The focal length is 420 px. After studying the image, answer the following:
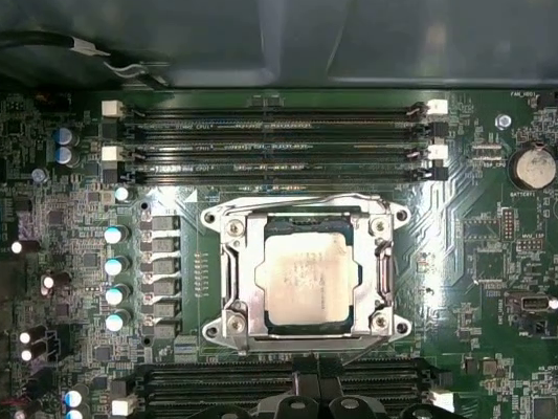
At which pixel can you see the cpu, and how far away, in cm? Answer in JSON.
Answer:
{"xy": [308, 276], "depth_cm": 19.8}

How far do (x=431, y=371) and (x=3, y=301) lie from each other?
0.665 ft

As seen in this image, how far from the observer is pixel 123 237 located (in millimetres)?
200

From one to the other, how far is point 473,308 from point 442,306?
0.017 metres

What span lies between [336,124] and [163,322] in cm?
12.8

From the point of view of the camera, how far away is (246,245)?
0.201 m

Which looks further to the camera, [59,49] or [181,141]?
[181,141]

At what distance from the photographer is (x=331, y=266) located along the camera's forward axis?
19.8 cm

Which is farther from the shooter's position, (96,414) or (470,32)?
(96,414)

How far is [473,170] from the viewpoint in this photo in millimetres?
207

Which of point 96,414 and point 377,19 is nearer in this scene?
point 377,19

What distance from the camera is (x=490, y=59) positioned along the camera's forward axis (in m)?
0.173

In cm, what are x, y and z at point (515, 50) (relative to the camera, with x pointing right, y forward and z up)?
(9.6, 16.4, 6.4)

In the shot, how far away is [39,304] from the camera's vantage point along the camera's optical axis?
0.676 feet

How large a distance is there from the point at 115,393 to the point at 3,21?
0.155 meters

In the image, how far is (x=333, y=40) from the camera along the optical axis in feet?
0.507

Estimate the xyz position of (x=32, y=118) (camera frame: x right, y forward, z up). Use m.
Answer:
(-0.121, 0.207, 0.045)

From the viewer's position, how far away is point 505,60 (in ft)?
0.572
